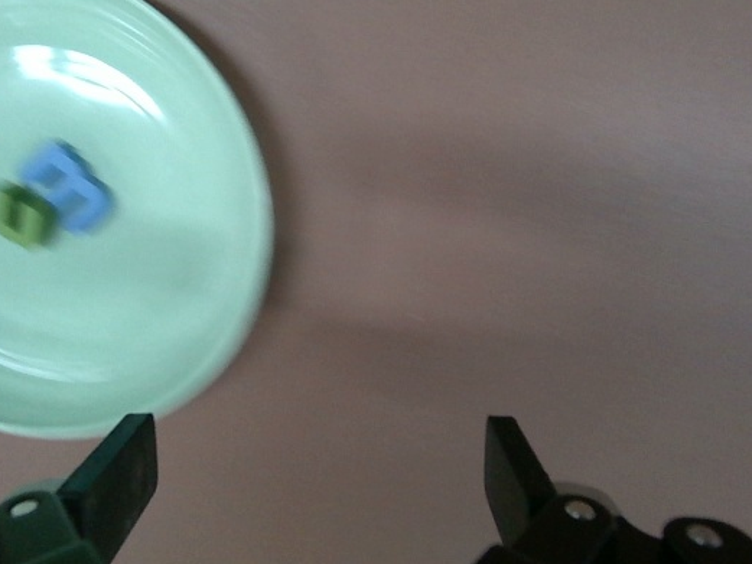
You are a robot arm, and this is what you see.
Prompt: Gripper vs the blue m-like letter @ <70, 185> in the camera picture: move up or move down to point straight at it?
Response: up

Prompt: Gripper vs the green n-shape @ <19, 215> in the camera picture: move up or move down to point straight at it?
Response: up

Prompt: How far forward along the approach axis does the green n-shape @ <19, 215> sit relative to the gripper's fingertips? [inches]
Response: 3.3

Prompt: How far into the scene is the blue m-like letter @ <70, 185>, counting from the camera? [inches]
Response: 9.5

